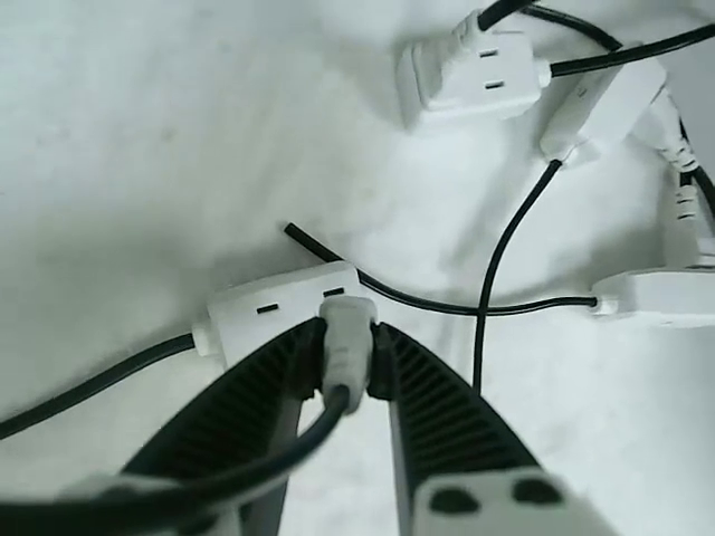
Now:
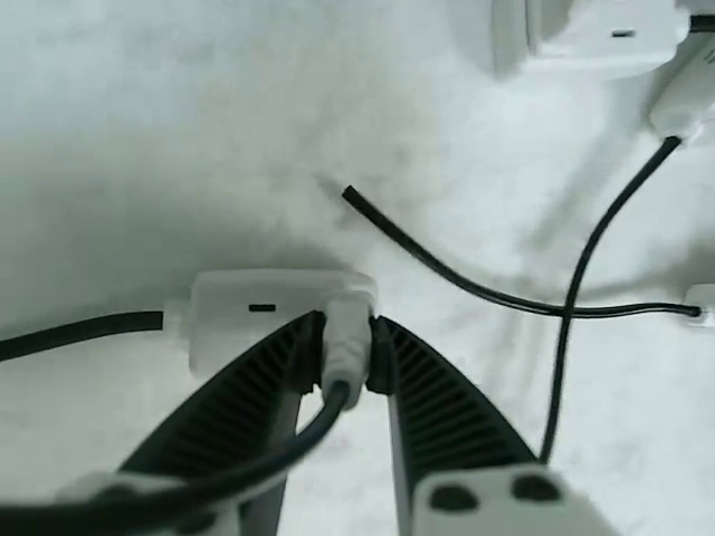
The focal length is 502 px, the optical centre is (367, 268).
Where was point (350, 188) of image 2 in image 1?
[291, 225]
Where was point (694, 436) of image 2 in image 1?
[618, 412]
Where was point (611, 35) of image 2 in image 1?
[485, 87]
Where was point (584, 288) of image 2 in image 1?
[505, 293]
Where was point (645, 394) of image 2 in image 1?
[567, 379]
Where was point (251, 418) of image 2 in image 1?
on the gripper
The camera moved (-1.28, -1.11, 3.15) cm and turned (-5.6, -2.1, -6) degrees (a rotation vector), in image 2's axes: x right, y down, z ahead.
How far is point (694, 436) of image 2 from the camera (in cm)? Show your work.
Same point in image 1: (618, 412)
Lens distortion: small
Without the rotation = (618, 412) rotated by (5.6, 2.1, 6) degrees = (621, 388)
Parallax in x = 621 - 694 = -73 px
Pixels from centre = 621 - 367 = 254 px
Depth = (focal length * move right - pixels from centre * move ahead) / parallax = (502 * (-1.28) - 254 * 3.15) / (-73) = (-642.56 - 800.1) / (-73) = -1442.66 / (-73) = 19.8 cm
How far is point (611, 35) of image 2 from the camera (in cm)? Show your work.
Same point in image 1: (485, 87)
Lens distortion: small
Without the rotation = (485, 87) rotated by (5.6, 2.1, 6) degrees = (532, 42)
Parallax in x = 532 - 611 = -79 px
Pixels from centre = 532 - 367 = 165 px
Depth = (focal length * move right - pixels from centre * move ahead) / parallax = (502 * (-1.28) - 165 * 3.15) / (-79) = (-642.56 - 519.75) / (-79) = -1162.31 / (-79) = 14.7 cm
